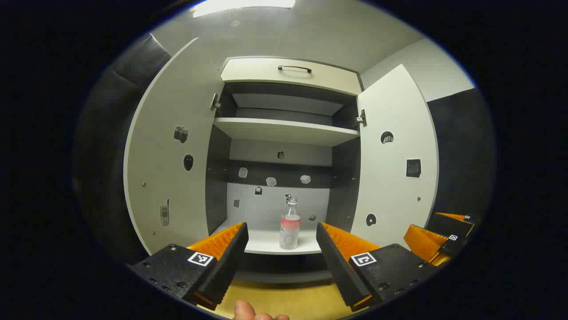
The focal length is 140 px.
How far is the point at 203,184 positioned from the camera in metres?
0.358

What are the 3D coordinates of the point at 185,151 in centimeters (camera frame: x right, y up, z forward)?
(-21.4, 2.7, 25.5)

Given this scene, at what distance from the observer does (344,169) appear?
522mm

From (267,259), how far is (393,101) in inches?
31.01

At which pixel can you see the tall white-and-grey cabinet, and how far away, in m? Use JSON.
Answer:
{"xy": [284, 131], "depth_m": 0.484}

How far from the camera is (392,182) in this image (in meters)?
0.252

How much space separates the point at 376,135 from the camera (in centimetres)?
32.7

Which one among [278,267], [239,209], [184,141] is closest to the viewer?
[184,141]

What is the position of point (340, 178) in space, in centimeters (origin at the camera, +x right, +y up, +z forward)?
(23.1, -7.4, 54.7)

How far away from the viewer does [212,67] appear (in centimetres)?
27.1

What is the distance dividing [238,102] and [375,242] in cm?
76.3

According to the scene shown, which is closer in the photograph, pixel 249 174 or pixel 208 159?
pixel 208 159

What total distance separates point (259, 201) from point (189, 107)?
535 millimetres

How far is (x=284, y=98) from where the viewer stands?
0.519 metres

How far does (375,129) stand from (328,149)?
13.38 inches

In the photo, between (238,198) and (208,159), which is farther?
(238,198)

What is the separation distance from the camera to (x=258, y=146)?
0.654m

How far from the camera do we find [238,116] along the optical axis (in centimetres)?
65.3

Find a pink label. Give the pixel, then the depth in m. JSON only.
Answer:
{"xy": [289, 226], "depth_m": 0.372}
